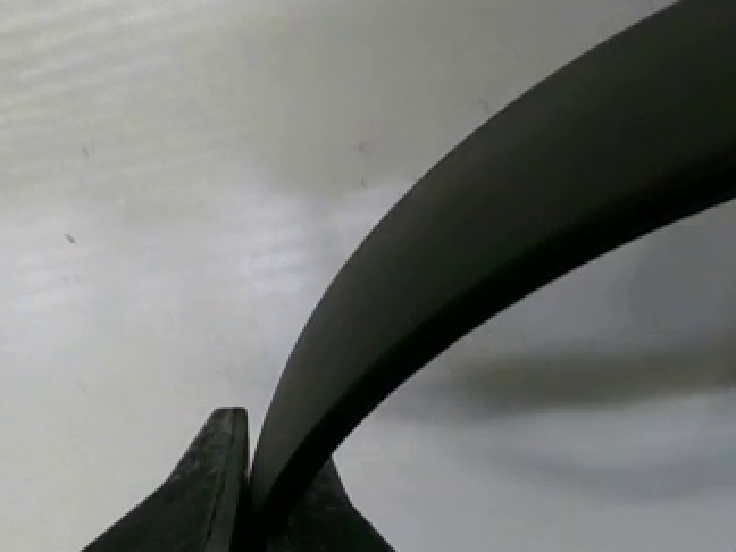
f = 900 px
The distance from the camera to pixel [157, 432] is 21.2 centimetres.
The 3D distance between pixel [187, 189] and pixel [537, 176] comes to 11.8 centimetres.
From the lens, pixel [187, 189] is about 18.3 centimetres away.
